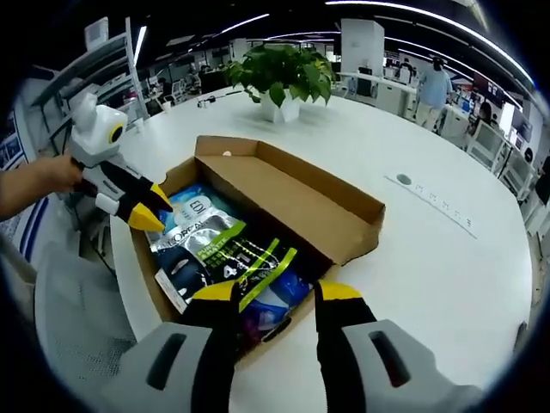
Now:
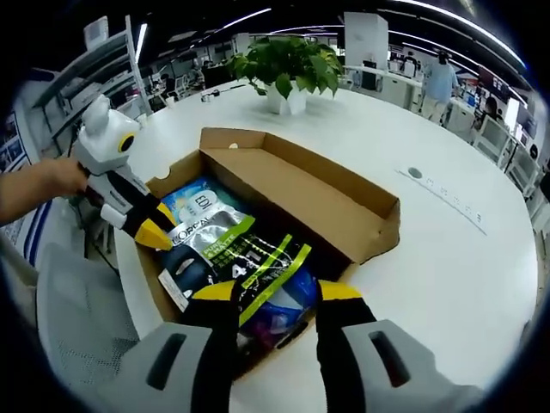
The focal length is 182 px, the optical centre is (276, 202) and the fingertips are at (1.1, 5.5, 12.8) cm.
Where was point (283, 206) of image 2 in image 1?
[271, 212]
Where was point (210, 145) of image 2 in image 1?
[205, 153]
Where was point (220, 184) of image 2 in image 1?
[214, 190]
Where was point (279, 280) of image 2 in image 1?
[266, 280]
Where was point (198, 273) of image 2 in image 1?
[193, 273]
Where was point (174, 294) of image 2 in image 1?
[170, 293]
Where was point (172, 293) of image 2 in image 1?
[168, 292]
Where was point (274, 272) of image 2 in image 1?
[262, 273]
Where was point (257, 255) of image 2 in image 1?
[247, 257]
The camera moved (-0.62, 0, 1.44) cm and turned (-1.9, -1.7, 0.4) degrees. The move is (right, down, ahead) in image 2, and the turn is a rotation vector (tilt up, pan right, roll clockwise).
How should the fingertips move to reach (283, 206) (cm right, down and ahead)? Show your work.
Same point in image 1: (271, 212)
Lens distortion: small
Corrected for the turn = (271, 212) rotated by (1.9, 1.7, -0.4) degrees = (276, 206)
Shift in x = 276 - 283 = -7 px, too small to triangulate
Depth ≈ 18.0 cm
Right of the camera = (x - centre x) × depth / focal length = (283 - 276) × 18.0 / 182 = 0.7 cm
Down from the camera = (y - centre y) × depth / focal length = (206 - 202) × 18.0 / 182 = 0.4 cm
Offset = (right, down, depth) - fingertips = (0.7, 0.4, 18.0) - (1.1, 5.5, 12.8) = (-0.4, -5.1, 5.2) cm
If I closed now, would that point be between the fingertips? no
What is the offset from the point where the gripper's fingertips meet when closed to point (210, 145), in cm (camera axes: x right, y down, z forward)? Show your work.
Same point in image 1: (205, 153)
Lens distortion: small
Corrected for the turn = (205, 153) rotated by (1.9, 1.7, -0.4) degrees = (210, 148)
Shift in y = 148 - 145 = 3 px, too small to triangulate
Depth ≈ 30.0 cm
Right of the camera ≈ -11.7 cm
Down from the camera ≈ -10.3 cm
Offset = (right, down, depth) - fingertips = (-11.7, -10.3, 30.0) - (1.1, 5.5, 12.8) = (-12.8, -15.8, 17.2) cm
If I closed now, would that point be between the fingertips? no
